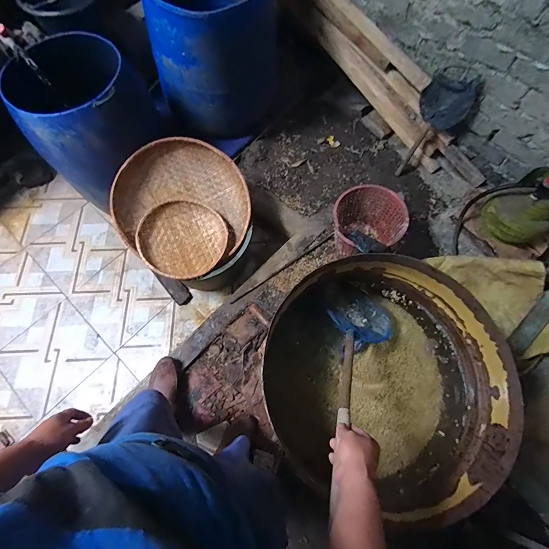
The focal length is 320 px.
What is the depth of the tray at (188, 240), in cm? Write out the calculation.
Edges: (135, 238), (229, 238)
True size ≈ 40.3 cm
Size in the image = 229 - 135 = 94 px
Distance = focal length × true size / size in the image = 320 × 40.3 / 94 = 137.2 cm
